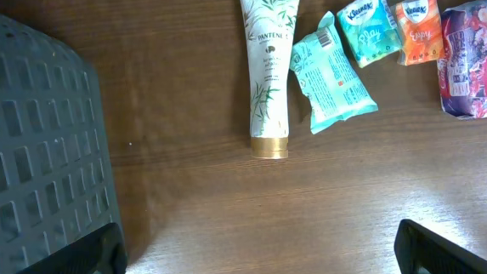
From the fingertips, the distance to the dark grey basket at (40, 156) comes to 231 mm.
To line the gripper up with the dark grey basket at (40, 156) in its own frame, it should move 186 mm left and 43 mm down.
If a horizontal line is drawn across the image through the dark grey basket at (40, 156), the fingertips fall below it.
